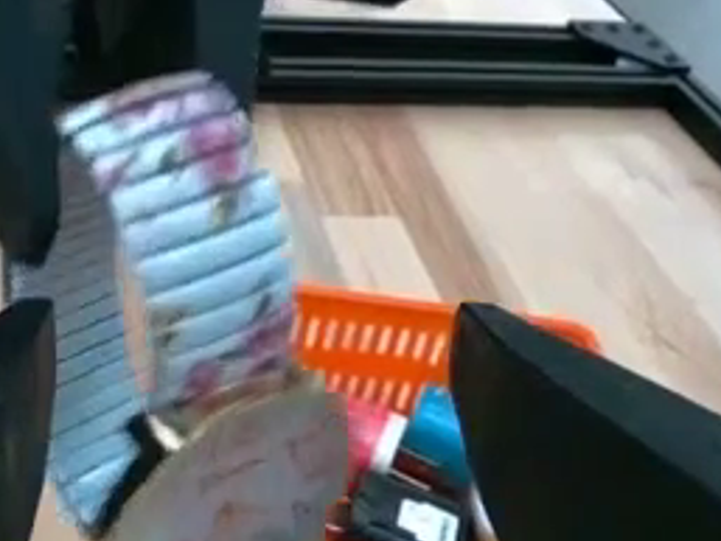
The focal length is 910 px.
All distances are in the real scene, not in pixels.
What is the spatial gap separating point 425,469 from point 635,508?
26.6 centimetres

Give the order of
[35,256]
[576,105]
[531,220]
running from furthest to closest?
[576,105], [531,220], [35,256]

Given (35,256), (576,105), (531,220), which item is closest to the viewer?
(35,256)

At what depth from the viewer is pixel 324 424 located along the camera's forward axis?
0.383ft

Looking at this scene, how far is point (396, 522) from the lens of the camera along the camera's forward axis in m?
0.313

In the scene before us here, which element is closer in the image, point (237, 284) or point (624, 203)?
point (237, 284)

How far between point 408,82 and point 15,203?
491mm

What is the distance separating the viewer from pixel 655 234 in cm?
53.4

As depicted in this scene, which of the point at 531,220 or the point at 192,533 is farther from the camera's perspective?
the point at 531,220

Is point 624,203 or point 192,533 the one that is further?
point 624,203

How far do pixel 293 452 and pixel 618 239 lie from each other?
43.4cm

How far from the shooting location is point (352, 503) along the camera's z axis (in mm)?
315

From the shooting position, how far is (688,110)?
629 mm

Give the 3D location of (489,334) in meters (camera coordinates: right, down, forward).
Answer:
(0.013, 0.006, 0.100)

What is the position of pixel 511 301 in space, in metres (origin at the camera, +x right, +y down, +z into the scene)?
(0.069, 0.014, 0.466)

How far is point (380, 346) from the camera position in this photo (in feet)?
1.192

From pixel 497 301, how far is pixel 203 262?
1.222 feet

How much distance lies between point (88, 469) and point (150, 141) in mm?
45

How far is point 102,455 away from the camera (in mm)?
116

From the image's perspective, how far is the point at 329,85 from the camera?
554mm

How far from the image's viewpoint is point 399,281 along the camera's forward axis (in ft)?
1.499

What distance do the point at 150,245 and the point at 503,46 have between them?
569 millimetres

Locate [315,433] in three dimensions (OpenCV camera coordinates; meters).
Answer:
(-0.006, 0.020, 0.117)
